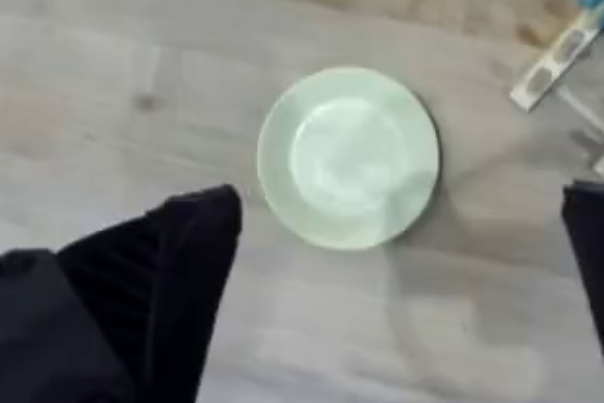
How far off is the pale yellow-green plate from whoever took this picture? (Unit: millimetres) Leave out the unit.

444

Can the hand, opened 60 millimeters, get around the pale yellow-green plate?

No.

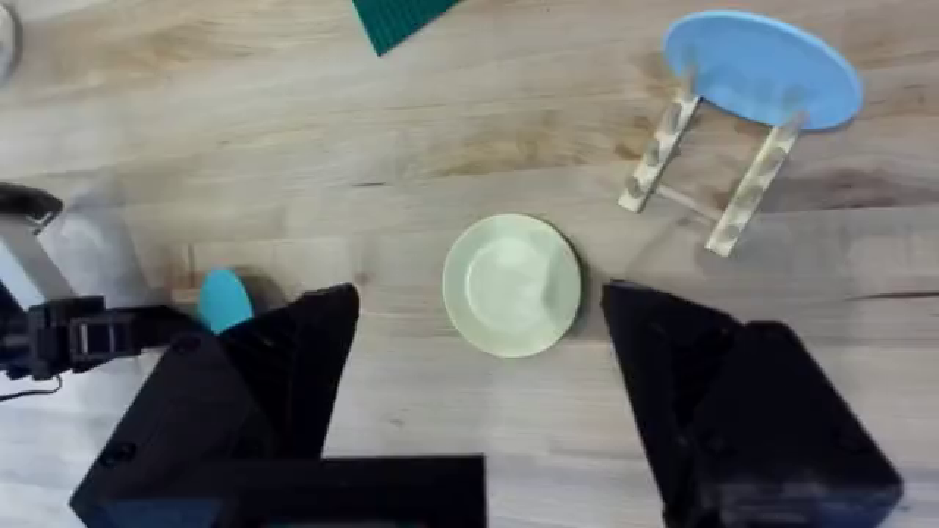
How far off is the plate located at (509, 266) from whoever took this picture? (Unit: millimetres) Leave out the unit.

432

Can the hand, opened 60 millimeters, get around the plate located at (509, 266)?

No.

